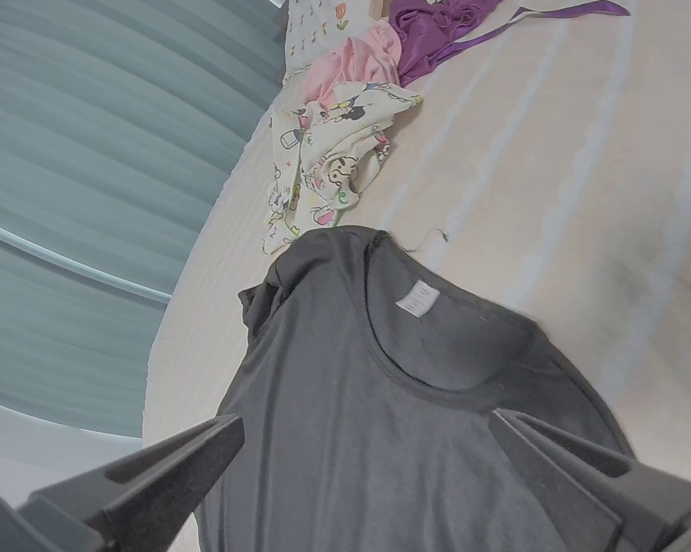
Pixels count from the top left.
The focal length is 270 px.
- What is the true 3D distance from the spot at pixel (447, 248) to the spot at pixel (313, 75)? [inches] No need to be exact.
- I get 14 in.
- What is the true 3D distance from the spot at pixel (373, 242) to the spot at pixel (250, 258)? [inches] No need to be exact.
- I get 14 in.
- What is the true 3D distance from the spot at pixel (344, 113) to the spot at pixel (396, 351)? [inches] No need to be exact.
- I get 11 in.
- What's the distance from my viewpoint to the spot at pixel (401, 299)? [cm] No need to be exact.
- Its depth is about 23 cm.
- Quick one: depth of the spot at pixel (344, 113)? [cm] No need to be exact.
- It's 29 cm away.
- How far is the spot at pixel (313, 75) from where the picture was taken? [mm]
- I'd say 360 mm.
